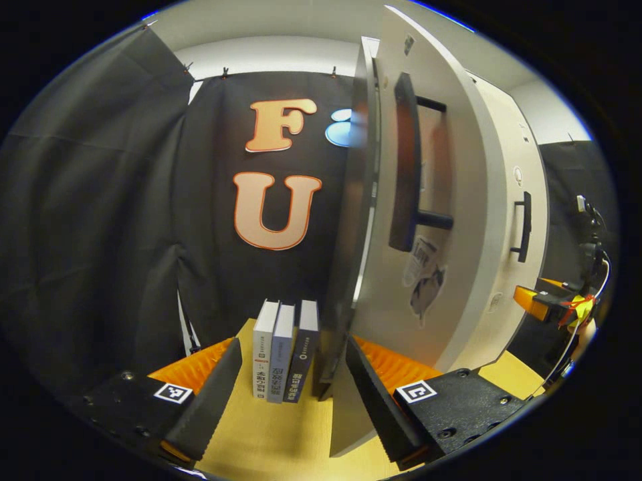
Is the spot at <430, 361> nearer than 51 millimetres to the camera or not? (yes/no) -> no
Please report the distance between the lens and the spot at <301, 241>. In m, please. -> 0.755 metres
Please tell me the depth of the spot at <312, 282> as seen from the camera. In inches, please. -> 30.6 inches
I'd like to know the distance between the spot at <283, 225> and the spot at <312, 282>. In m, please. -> 0.259 metres
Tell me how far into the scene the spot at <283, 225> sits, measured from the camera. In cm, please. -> 74.9 centimetres
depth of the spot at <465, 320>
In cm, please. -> 9.2 centimetres
